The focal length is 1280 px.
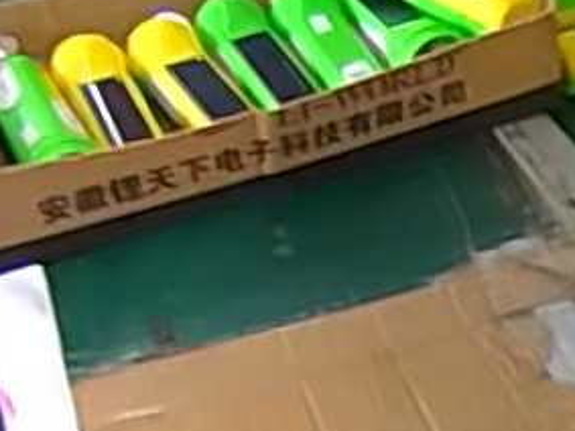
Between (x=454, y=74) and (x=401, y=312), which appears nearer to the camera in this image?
(x=401, y=312)

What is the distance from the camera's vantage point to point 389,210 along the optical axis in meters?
0.750

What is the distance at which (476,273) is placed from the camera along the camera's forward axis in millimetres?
706

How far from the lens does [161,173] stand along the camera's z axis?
0.748 m

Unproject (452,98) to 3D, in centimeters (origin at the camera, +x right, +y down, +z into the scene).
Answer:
(10.1, -7.2, 78.4)

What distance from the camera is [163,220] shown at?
0.769m

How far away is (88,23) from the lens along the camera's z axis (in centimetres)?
89.1

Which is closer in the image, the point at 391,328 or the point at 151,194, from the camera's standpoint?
the point at 391,328

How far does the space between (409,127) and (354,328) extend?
0.164 metres

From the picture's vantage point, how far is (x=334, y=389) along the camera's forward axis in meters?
0.643

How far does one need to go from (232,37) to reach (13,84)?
15.5 cm

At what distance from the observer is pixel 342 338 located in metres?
0.672

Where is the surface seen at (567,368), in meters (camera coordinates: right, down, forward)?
(0.142, 0.078, 0.647)

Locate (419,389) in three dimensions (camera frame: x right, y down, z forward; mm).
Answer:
(66, 87, 641)

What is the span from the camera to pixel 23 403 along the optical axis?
1.388 metres

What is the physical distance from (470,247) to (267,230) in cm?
12.2

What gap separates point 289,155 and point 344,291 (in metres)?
0.102

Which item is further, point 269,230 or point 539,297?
point 269,230

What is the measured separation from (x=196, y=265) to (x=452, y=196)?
155 mm

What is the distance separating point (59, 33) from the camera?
88.7 centimetres

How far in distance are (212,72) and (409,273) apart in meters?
0.236
